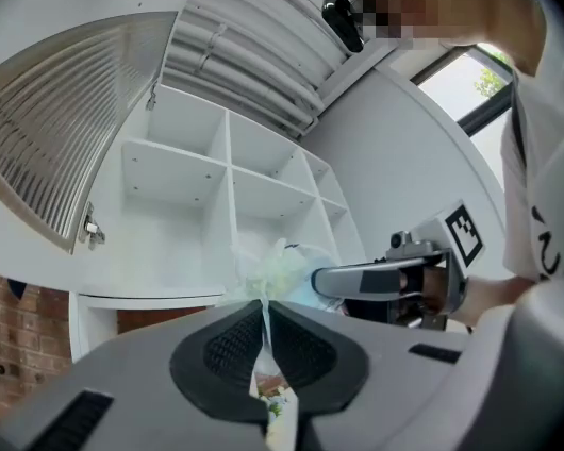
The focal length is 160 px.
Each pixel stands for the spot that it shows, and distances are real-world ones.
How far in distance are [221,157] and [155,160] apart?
19.7 cm

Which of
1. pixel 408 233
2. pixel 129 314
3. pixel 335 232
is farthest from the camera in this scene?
pixel 335 232

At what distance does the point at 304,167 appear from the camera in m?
0.75

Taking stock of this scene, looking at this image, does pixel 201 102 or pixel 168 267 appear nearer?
pixel 168 267

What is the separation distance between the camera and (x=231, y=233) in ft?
1.11

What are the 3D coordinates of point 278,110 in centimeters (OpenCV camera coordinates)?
(-1.2, -99.0, 120.0)

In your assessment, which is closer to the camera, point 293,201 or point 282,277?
point 282,277

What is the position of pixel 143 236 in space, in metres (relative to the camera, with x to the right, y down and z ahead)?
(-0.427, 0.037, 0.391)

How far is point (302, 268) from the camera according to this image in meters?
0.14

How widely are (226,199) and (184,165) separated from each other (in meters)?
0.15

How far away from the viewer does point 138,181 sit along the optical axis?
349mm

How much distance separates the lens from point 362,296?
129 millimetres

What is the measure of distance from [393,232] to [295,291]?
1072mm

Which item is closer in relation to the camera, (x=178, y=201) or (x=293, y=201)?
(x=178, y=201)

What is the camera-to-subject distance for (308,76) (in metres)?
1.23

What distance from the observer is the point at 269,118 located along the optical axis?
4.318 feet

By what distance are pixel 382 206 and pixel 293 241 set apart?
2.337 feet

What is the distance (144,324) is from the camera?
0.34 meters

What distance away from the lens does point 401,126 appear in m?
0.92

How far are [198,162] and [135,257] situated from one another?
1.115ft

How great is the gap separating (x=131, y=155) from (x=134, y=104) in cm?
12.4

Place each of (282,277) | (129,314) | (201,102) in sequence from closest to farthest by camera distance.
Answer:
(282,277) < (129,314) < (201,102)

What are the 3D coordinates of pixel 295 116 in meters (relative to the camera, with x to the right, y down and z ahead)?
(0.133, -0.938, 1.228)
